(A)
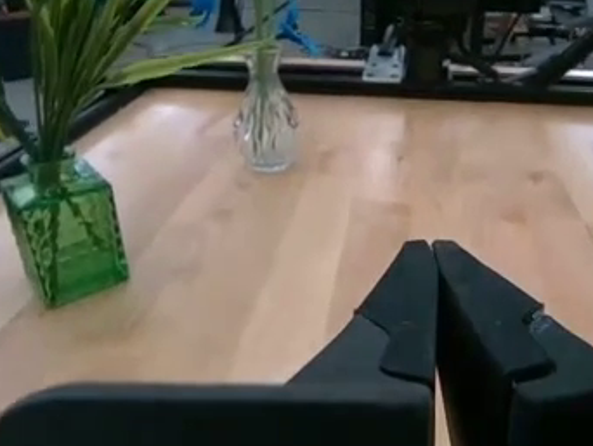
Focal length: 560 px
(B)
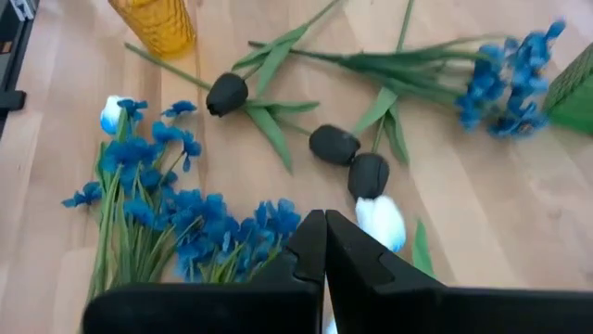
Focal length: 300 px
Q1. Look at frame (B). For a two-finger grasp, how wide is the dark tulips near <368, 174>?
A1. 0.034 m

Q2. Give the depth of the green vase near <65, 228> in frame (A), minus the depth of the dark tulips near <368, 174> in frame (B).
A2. 0.098 m

